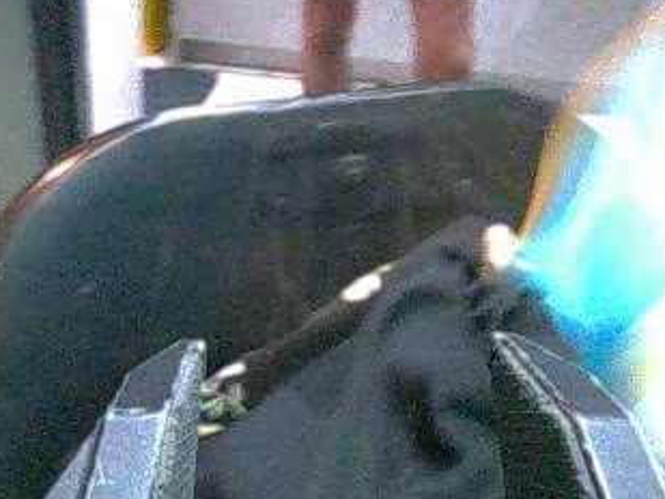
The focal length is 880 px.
how far away is the black garment at column 384, row 476 from the camera in this shot
Measure in inches. Roughly is fine. Digits only. 9
What's the as-the-crow-flies distance from the black garment at column 384, row 476 to the surface at column 500, row 293? Measure in inches. Roughly is fine. Digits only. 3
Of the surface at column 78, row 244 and the surface at column 173, row 383, is the latter farther from the camera? Return a boolean. false
From where this photo was taken, how far away is the surface at column 85, row 332? Measure in inches. Roughly is fine. Digits only. 16
between the surface at column 291, row 373 and the surface at column 97, row 345 which is further from camera surface at column 97, row 345
